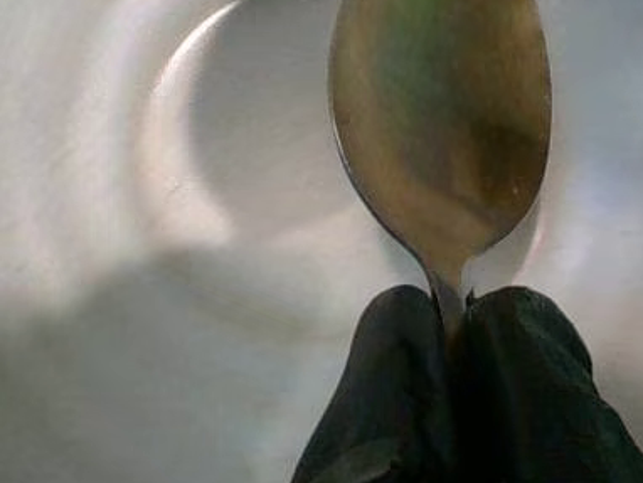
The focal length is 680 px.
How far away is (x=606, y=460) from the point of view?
0.061 meters

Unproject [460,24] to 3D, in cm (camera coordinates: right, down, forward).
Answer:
(2.4, -3.7, 11.4)

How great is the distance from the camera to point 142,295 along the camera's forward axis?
0.419 feet

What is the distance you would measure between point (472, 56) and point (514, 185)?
0.024 m

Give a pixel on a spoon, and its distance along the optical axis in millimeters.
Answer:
(441, 81), 111 millimeters

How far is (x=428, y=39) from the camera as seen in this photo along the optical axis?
0.111 meters

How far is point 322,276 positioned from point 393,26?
0.169 feet

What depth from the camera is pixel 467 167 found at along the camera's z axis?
0.113 meters

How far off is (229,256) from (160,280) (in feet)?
0.044

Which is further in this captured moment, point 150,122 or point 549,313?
point 150,122

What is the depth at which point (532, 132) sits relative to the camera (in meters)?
0.121

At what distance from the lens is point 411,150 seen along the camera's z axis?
110mm

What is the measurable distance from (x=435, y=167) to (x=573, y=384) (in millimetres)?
50

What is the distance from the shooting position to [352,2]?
0.379ft

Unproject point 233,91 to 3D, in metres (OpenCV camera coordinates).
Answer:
(-0.016, -0.028, 0.131)

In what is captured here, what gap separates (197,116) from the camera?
0.130 meters

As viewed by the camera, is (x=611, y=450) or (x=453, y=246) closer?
(x=611, y=450)

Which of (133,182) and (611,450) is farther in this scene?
(133,182)
